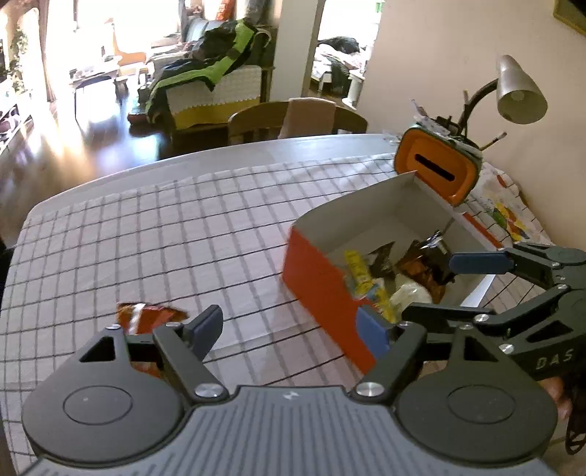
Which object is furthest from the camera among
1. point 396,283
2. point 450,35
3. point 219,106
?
point 219,106

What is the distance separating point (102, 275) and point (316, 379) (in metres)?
0.340

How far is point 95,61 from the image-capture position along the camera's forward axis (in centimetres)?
236.7

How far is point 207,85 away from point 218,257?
1.542 meters

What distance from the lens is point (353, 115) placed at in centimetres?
80.8

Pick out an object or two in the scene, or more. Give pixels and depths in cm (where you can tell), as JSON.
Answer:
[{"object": "desk lamp", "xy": [517, 93]}, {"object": "open cardboard box", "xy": [318, 277], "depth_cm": 30.6}, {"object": "tablecloth", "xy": [164, 237], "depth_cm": 40.9}, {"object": "patterned cloth", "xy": [507, 208], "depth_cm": 58.7}, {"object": "pale packet", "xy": [407, 294], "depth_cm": 34.2}, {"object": "orange tissue holder", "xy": [438, 170], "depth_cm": 51.6}]

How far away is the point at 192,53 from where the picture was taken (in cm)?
160.6

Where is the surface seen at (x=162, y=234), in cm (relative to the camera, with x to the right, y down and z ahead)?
(-20.8, -1.6, 41.2)

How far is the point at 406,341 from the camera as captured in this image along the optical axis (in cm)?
8.3

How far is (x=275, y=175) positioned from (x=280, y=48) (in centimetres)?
179.8

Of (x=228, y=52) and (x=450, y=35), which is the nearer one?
(x=450, y=35)

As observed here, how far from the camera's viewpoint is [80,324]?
28.8 centimetres

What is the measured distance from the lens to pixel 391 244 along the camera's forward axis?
0.390m

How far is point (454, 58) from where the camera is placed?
696mm

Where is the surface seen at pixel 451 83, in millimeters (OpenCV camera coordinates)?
(598, -600, 761)

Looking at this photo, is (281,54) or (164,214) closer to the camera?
(164,214)

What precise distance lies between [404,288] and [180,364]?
33.4 centimetres

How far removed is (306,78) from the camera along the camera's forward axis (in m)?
2.041
